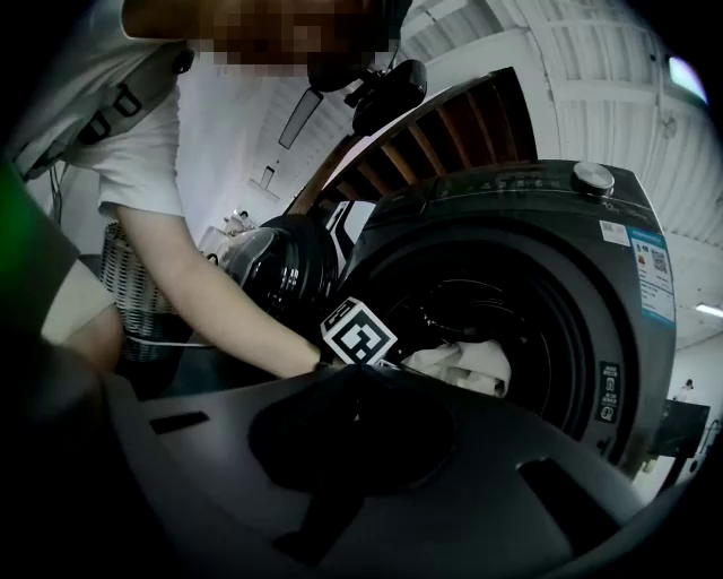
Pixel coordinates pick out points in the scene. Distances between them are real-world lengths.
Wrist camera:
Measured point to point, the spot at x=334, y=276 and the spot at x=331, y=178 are one hundred seventy centimetres apart.
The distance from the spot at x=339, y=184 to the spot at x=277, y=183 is three hundred fifty-three centimetres.
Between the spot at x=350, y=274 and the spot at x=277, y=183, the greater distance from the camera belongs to the spot at x=277, y=183.
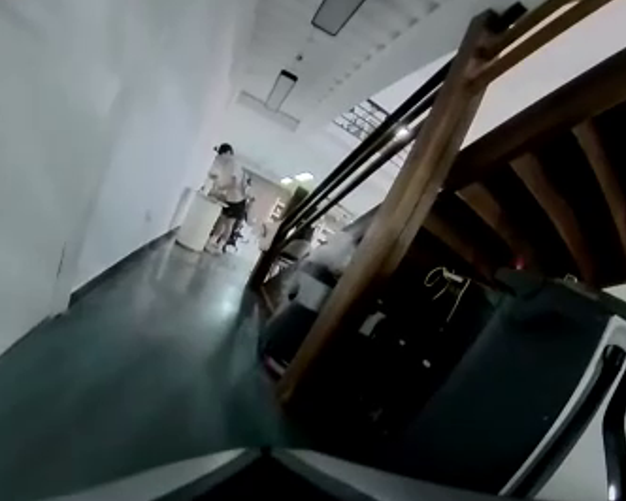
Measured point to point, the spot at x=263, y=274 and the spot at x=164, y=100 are two hundred nine centimetres apart.
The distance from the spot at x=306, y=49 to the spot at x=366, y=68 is sixty-six centimetres.
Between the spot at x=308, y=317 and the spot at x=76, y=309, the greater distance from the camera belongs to the spot at x=308, y=317.
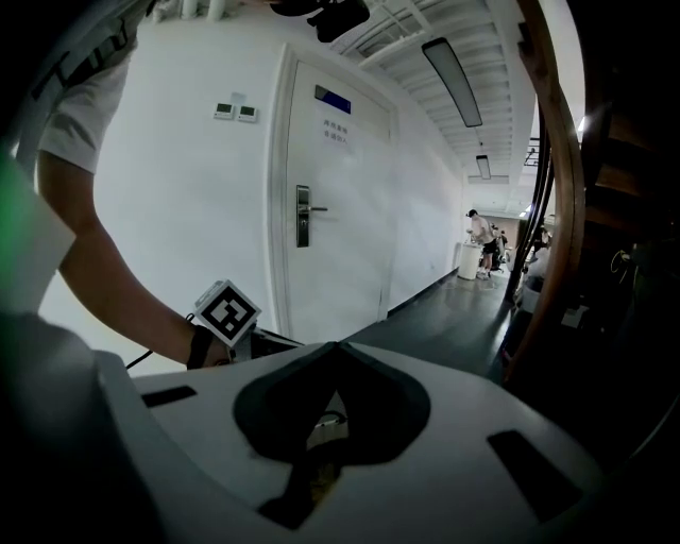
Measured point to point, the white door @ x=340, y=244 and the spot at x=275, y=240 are forty-three centimetres apart.
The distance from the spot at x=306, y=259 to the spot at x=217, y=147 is seventy-three centimetres.
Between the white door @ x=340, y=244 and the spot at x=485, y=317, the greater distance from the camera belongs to the spot at x=485, y=317.
